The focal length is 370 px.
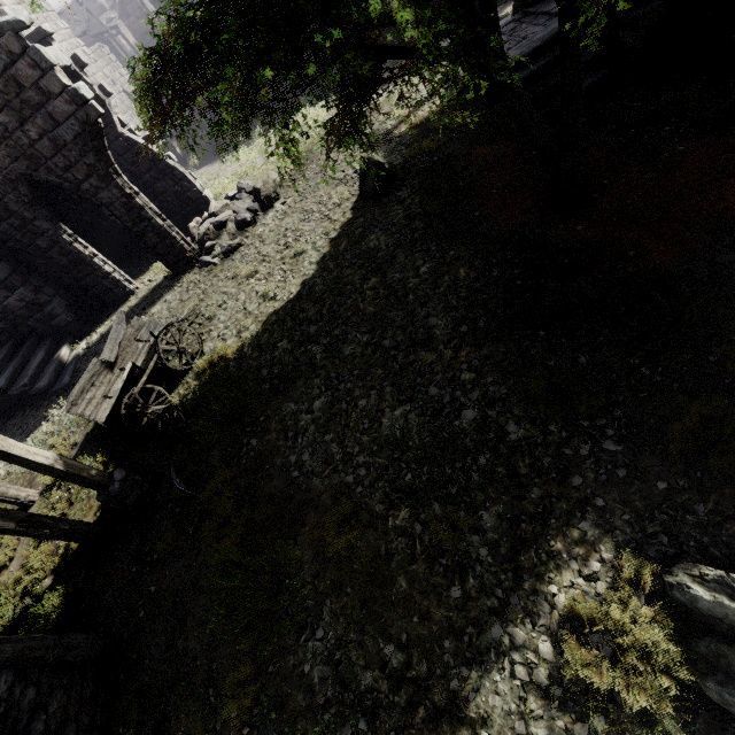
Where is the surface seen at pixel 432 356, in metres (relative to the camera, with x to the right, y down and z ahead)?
(1.25, -0.21, 7.08)

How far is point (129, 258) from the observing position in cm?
1581

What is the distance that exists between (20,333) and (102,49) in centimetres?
2448

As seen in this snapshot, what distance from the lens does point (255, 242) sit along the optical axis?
12531mm

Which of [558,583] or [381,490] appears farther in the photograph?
[381,490]

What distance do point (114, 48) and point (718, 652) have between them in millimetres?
73541

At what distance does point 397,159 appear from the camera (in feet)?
39.5

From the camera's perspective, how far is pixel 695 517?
425cm

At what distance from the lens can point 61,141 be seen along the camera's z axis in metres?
10.2

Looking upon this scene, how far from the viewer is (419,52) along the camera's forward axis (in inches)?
165

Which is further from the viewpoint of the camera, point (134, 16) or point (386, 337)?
point (134, 16)

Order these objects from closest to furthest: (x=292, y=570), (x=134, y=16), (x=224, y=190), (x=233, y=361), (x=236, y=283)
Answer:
(x=292, y=570)
(x=233, y=361)
(x=236, y=283)
(x=224, y=190)
(x=134, y=16)

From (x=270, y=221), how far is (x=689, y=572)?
44.4ft

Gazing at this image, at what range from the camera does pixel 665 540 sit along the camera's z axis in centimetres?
422

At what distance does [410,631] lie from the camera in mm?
4812

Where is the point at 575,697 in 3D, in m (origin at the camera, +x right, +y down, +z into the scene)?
(2.20, 3.48, 3.87)

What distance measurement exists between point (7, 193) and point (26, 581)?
35.3ft

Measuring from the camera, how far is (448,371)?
6.73 meters

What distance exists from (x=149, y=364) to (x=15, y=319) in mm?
7621

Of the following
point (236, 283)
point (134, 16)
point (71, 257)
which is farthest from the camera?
point (134, 16)

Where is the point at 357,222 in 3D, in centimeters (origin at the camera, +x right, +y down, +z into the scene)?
(-29, -426, 1077)

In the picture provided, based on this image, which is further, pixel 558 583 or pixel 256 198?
pixel 256 198

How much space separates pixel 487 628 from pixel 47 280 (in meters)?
16.5
